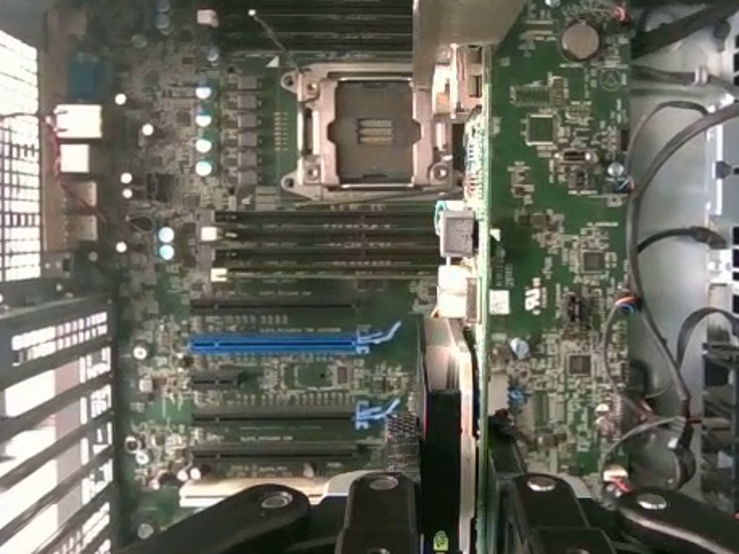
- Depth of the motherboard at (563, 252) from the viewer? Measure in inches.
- About 13.7 in from the camera.
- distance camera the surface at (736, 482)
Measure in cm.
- 27.9 cm from the camera.
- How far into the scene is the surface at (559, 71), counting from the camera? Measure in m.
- The camera is 0.340 m from the surface at (559, 71).
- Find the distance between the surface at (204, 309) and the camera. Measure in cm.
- 35.4 cm, roughly.
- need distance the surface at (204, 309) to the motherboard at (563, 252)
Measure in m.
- approx 0.200 m
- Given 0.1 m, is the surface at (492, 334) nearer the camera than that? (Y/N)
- N.
